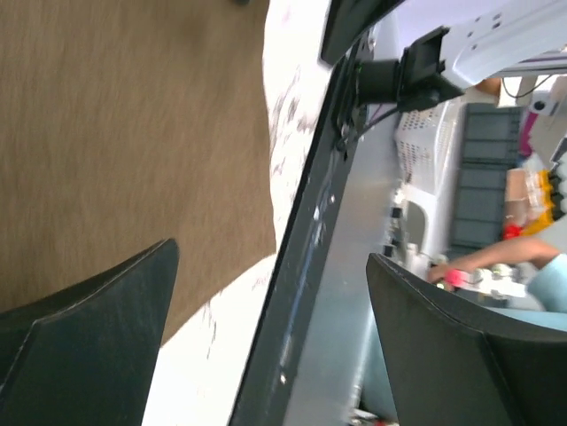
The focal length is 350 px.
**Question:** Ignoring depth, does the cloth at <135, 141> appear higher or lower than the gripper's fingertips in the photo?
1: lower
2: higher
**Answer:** 2

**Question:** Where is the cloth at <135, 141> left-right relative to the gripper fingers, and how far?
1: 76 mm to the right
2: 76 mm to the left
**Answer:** 2

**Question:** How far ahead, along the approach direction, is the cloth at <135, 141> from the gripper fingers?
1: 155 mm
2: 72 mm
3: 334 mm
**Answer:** 2

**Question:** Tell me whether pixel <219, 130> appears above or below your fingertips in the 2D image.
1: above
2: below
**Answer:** 1

